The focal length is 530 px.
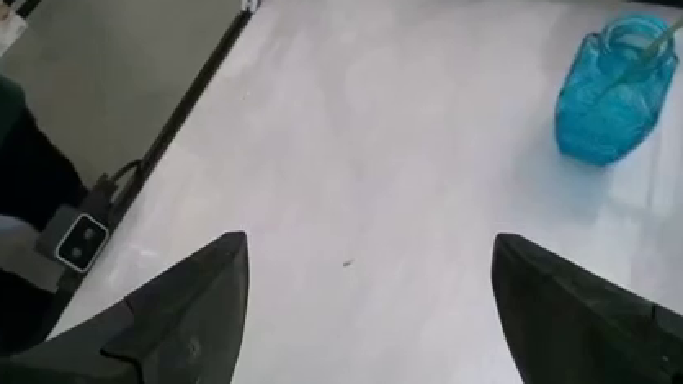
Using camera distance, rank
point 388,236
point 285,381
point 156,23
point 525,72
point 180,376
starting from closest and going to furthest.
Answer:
point 180,376
point 285,381
point 388,236
point 525,72
point 156,23

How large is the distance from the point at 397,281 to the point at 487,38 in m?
0.271

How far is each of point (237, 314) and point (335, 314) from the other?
1.108 ft

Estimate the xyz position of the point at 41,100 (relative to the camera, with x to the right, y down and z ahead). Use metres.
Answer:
(-1.033, -0.315, 1.759)

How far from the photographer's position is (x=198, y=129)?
530 mm

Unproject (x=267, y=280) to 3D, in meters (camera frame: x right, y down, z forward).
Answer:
(-0.063, 0.074, 0.448)

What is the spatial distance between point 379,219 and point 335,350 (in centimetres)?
11.5

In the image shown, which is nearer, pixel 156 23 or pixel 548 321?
pixel 548 321

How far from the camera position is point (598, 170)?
0.453 m

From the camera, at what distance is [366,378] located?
0.401 meters

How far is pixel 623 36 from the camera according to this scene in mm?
368

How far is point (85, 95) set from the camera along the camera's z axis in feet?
5.710

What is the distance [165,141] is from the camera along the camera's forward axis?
1.733 ft

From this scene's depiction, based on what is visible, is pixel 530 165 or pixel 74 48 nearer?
pixel 530 165

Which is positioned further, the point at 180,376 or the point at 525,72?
the point at 525,72

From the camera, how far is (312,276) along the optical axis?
443mm

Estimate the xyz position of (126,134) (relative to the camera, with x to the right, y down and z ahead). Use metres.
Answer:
(-0.677, -0.180, 1.628)

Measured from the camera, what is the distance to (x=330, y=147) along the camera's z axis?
0.500 m

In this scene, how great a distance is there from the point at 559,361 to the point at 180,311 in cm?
5.8

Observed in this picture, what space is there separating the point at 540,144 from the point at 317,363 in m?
0.268

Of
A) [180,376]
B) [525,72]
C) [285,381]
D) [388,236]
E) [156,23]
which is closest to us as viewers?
[180,376]

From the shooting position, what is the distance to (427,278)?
16.92 inches

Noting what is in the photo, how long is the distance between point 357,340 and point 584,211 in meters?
0.212
